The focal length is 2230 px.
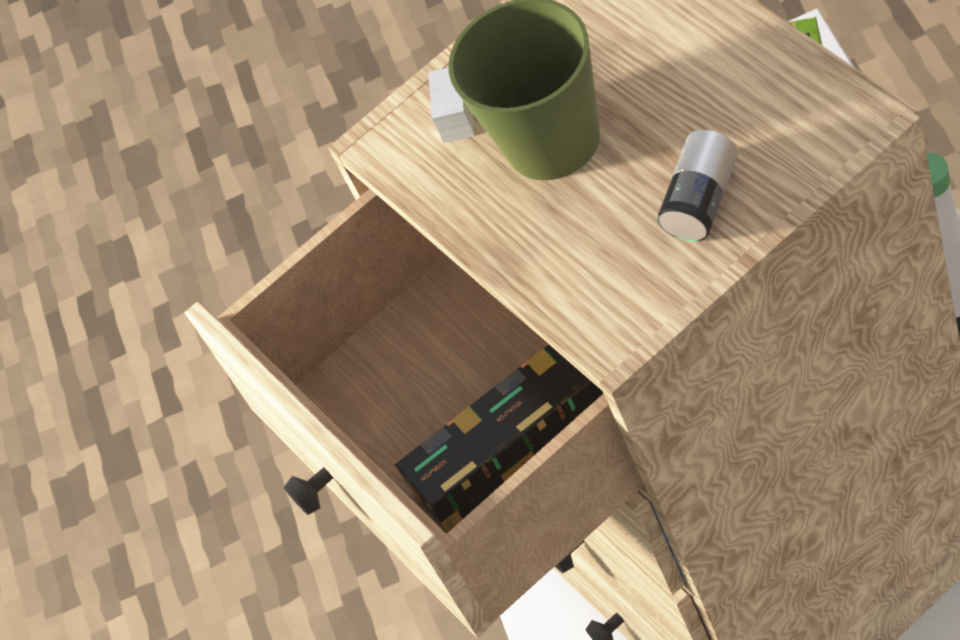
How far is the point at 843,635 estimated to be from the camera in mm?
1736

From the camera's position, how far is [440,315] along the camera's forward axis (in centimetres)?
155.8

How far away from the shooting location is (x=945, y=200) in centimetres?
169.7

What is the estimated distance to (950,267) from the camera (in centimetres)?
174.1

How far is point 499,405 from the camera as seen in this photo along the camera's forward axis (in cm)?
145.4

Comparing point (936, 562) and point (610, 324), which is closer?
point (610, 324)

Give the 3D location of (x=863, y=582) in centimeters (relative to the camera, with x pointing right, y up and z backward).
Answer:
(29.2, -20.0, -170.4)

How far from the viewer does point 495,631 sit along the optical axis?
9.597 ft

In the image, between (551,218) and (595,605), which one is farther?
(595,605)

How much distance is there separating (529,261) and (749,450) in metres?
0.207

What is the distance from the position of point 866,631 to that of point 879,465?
21.0 centimetres

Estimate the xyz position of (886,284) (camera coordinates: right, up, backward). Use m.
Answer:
(0.266, 0.023, -1.460)

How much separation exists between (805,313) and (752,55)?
0.554 feet

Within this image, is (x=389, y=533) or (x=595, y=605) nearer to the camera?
(x=389, y=533)

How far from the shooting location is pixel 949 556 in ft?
5.847

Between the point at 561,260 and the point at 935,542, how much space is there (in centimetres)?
52.2

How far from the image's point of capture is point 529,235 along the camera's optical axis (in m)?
1.399
